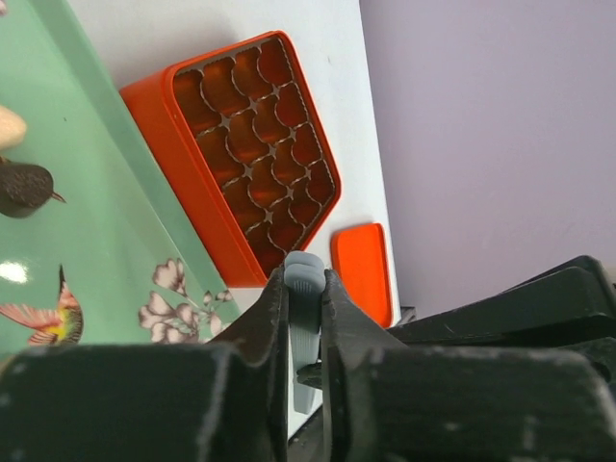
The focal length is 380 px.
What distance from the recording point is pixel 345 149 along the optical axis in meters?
0.588

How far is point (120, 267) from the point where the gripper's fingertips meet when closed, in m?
0.164

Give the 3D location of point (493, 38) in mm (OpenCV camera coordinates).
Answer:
(326, -350, 666)

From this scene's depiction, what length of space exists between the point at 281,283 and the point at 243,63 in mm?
259

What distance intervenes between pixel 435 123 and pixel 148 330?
65.0cm

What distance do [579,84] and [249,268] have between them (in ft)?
2.124

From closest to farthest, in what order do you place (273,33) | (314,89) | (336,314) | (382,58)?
(336,314) → (273,33) → (314,89) → (382,58)

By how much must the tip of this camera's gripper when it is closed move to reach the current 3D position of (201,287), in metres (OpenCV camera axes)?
(-0.089, 0.027, 0.162)

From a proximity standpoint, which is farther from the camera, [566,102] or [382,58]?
[382,58]

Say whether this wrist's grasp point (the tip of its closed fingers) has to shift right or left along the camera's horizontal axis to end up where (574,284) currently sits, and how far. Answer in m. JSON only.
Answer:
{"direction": "right", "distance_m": 0.105}

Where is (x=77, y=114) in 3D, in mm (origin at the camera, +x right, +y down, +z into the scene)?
(-149, -76, 237)

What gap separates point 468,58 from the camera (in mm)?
688

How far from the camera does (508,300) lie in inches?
6.19

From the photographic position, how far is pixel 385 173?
78.9 centimetres

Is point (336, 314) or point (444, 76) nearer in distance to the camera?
point (336, 314)

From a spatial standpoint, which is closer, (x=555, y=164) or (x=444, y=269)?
(x=555, y=164)

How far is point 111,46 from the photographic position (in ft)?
0.868

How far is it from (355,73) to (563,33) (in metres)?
0.347

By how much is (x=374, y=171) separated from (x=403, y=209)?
136 millimetres

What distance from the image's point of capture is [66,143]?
0.229 meters

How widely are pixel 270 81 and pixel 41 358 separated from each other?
0.357 metres

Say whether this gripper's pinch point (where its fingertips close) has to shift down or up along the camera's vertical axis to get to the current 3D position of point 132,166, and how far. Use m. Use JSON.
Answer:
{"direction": "up", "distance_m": 0.066}

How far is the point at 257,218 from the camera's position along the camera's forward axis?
0.322 m

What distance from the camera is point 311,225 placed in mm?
382

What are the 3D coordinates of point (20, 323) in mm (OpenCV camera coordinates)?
(-156, 48, 200)

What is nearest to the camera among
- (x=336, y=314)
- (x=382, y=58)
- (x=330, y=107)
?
(x=336, y=314)

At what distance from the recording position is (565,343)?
14.3 centimetres
